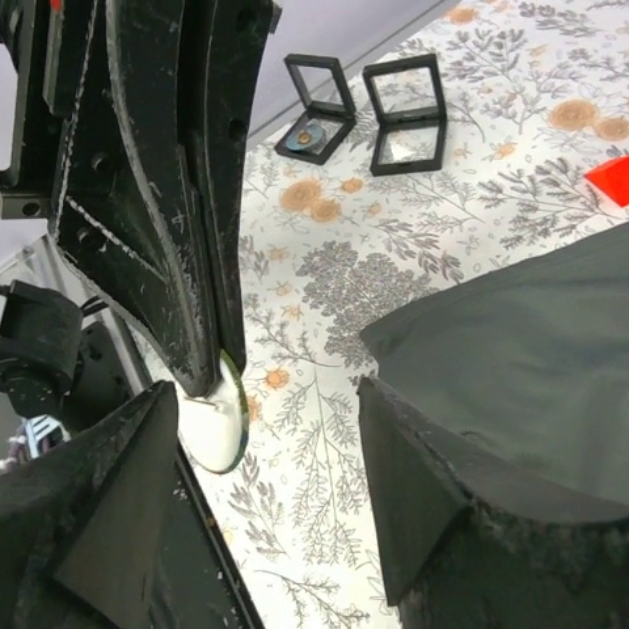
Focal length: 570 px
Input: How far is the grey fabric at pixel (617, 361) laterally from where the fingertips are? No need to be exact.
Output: 0.23 m right
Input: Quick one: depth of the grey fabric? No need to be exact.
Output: around 0.38 m
